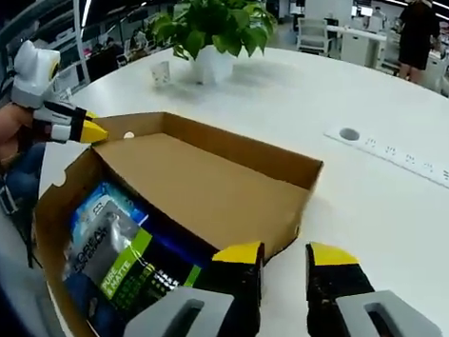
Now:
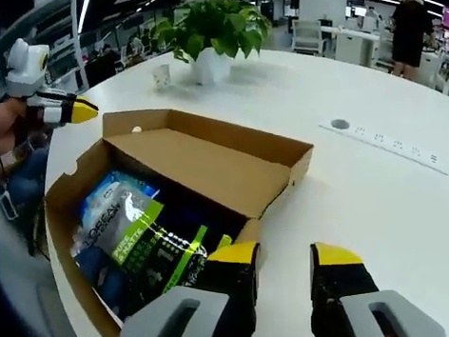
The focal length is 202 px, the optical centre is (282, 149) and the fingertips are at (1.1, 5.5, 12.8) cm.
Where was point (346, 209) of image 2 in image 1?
[355, 233]
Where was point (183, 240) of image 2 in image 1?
[173, 280]
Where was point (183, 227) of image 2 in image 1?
[173, 265]
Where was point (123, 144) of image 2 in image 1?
[111, 156]
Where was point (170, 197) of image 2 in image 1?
[159, 228]
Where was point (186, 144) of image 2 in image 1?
[182, 152]
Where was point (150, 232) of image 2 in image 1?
[139, 267]
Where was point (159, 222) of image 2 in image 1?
[147, 256]
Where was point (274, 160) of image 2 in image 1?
[278, 177]
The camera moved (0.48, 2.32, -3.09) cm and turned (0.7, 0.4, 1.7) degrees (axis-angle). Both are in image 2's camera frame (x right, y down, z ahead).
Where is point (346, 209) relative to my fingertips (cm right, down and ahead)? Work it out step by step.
In image 1: (355, 233)
Lens distortion: too large to triangulate
Depth ≈ 24.8 cm
Right of the camera ≈ 8.5 cm
Down from the camera ≈ 8.0 cm
From the fingertips = (right, down, depth) - fingertips = (8.5, 8.0, 24.8) - (1.1, 5.5, 12.8) = (7.4, 2.5, 12.0) cm
Is that point where the fingertips would close? no
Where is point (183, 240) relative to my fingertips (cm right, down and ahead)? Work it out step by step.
In image 1: (173, 280)
Lens distortion: too large to triangulate
Depth ≈ 13.7 cm
Right of the camera ≈ -8.0 cm
Down from the camera ≈ 7.4 cm
From the fingertips = (right, down, depth) - fingertips = (-8.0, 7.4, 13.7) - (1.1, 5.5, 12.8) = (-9.1, 1.9, 0.9) cm
Is that point where the fingertips would close? no
